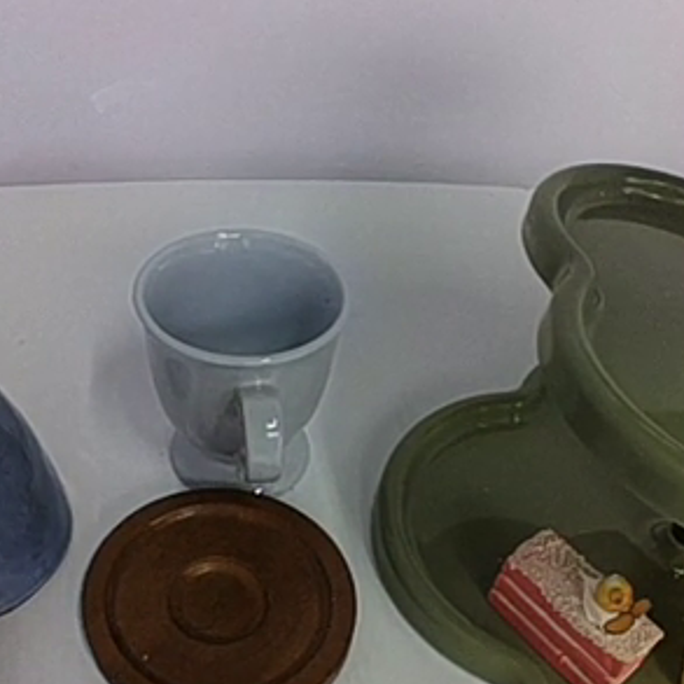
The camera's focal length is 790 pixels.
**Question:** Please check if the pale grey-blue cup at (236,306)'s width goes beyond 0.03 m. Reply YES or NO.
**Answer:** YES

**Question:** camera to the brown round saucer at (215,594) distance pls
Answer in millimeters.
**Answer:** 303 mm

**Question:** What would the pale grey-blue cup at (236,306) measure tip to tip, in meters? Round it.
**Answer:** 0.11 m

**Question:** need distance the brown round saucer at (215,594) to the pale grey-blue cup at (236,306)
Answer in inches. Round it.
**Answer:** 5 in

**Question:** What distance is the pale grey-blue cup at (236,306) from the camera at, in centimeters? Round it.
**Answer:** 34 cm

